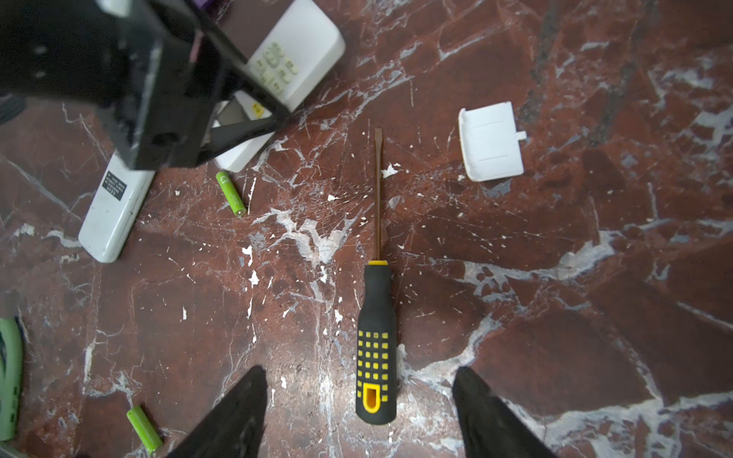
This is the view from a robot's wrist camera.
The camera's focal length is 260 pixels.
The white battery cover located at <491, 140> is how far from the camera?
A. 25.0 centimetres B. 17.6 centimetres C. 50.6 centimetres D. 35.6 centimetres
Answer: B.
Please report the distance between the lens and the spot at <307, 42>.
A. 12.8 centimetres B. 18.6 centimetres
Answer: B.
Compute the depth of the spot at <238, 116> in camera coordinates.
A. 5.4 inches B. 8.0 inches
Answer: B.
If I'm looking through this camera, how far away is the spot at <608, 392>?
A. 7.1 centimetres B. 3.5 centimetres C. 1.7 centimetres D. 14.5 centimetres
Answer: D.
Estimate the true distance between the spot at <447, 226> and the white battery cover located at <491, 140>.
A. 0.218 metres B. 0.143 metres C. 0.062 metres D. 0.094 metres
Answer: C.
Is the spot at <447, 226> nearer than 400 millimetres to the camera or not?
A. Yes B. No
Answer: A.
